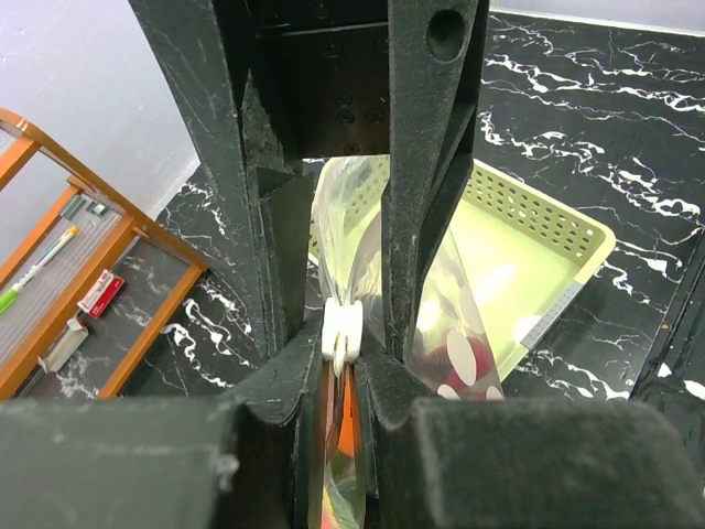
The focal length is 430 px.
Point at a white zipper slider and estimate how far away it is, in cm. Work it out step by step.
Location: (342, 332)
Edge pixels: (322, 335), (361, 339)
Span in pixels = sqrt((361 - 322)**2 + (339 - 335)**2) = 39 px
Physical span ~ 1.1 cm
Depth = focal length * physical span / span in pixels = 430 * 1.1 / 39 = 12.1 cm
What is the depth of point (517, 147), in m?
0.579
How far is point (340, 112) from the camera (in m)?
0.138
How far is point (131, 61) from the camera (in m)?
0.628
